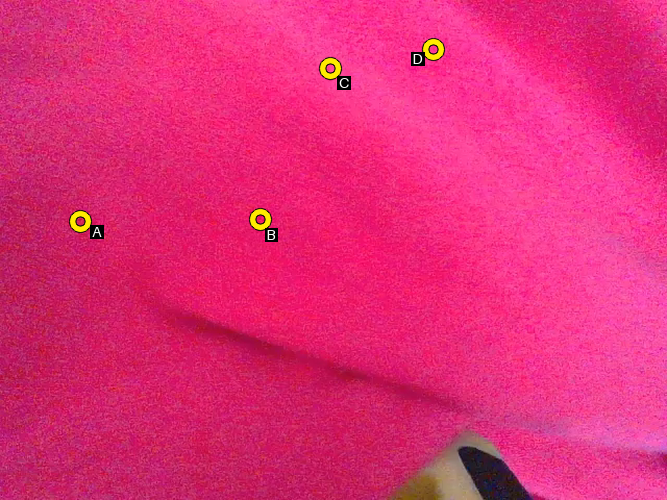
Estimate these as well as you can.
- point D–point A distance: 5 in
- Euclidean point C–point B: 2 in
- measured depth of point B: 5 in
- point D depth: 5 in
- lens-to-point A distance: 4 in
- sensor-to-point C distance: 5 in
